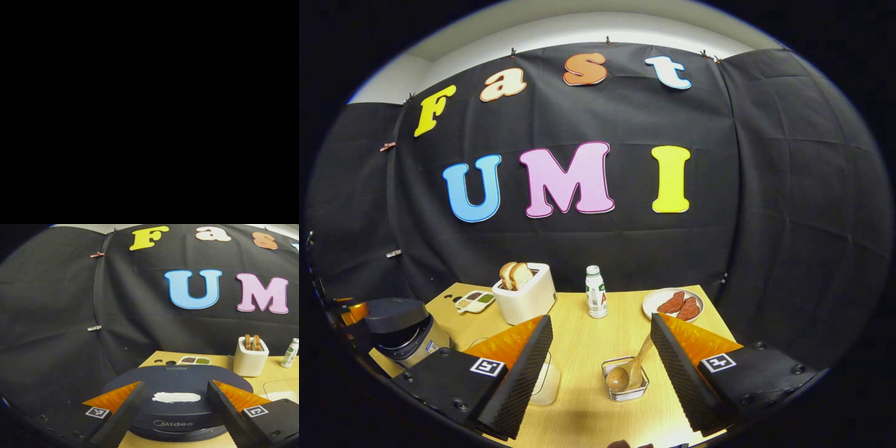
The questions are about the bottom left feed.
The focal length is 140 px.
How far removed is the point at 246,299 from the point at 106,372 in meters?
1.21

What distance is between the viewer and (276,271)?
1.398 feet

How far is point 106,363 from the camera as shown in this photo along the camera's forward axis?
1094 millimetres

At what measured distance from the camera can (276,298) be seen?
488 millimetres

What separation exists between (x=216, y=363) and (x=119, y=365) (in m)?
0.78

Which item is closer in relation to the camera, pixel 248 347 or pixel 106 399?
pixel 106 399

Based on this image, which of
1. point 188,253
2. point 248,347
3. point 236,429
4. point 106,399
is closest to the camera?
point 236,429

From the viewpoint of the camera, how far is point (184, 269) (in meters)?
0.68

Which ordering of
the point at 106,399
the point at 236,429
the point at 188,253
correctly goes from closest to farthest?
the point at 236,429
the point at 106,399
the point at 188,253

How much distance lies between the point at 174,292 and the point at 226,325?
0.39m

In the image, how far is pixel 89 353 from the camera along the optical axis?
96.6cm

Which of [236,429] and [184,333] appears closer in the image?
[236,429]

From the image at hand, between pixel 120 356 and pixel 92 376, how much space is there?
312 mm

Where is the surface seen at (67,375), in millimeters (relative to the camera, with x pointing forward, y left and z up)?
(805, 610, -311)

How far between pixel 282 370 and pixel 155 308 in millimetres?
852

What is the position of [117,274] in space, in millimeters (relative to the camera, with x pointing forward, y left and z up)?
(835, 242, 481)

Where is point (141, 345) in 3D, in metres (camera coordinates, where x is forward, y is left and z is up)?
(0.990, 0.062, -0.077)

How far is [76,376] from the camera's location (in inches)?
34.34

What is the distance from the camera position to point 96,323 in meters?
0.99

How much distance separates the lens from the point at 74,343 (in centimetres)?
86.4

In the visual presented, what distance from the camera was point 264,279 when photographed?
49.1cm

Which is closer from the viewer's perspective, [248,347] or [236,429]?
[236,429]

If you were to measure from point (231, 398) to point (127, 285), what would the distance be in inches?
35.00
